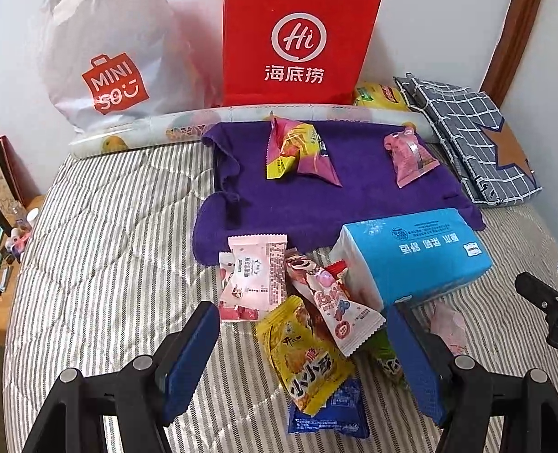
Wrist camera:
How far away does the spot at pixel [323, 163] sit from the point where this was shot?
339 mm.
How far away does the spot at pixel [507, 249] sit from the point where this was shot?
325 mm.
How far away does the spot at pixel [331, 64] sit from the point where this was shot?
393 mm.
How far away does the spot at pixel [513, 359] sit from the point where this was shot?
214 mm.
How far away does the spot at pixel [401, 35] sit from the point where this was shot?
459 mm.
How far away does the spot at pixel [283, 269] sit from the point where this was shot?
235 mm.
